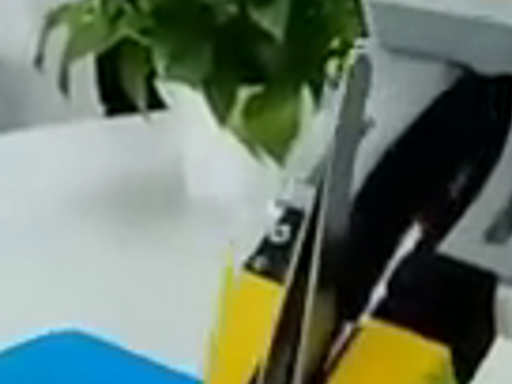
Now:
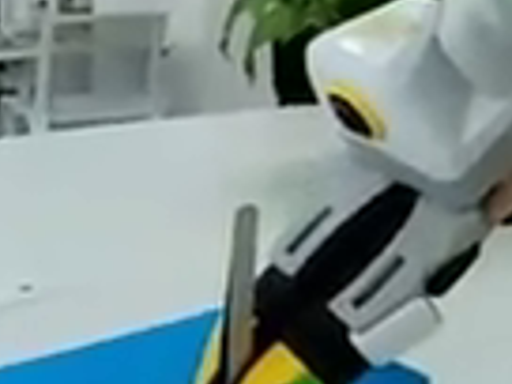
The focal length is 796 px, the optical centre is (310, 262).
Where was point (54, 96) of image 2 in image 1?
out of view
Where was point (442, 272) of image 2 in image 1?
moved
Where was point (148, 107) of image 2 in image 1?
out of view
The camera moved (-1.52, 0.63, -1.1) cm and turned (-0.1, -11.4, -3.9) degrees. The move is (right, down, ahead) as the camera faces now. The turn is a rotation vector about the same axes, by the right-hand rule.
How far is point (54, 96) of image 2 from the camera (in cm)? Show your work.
Match in image 1: out of view, so can't triangulate
Estimated depth ~ 262.6 cm
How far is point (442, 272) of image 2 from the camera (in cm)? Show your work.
Match in image 1: it moved, so can't triangulate
Estimated depth ~ 29.5 cm
